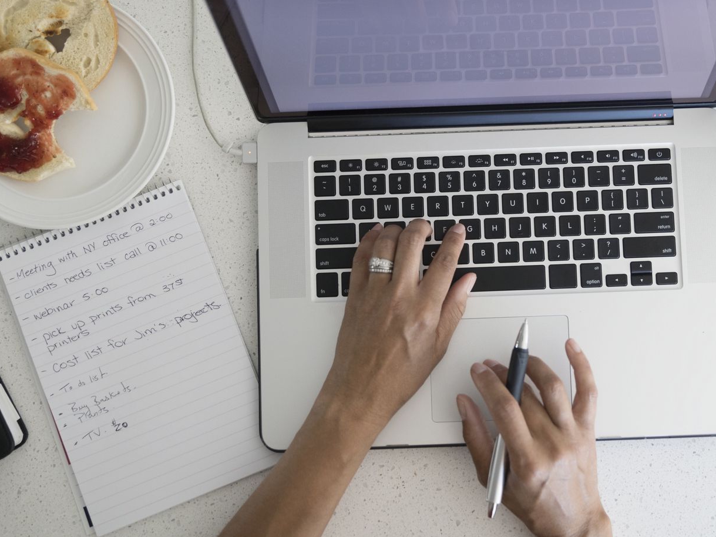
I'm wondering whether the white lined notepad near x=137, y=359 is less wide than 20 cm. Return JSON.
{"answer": true}
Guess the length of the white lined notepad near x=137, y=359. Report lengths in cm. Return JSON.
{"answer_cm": 22.0}
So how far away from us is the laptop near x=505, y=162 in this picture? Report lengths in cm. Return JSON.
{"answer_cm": 65.7}
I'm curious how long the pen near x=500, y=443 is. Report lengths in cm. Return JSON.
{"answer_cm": 14.0}
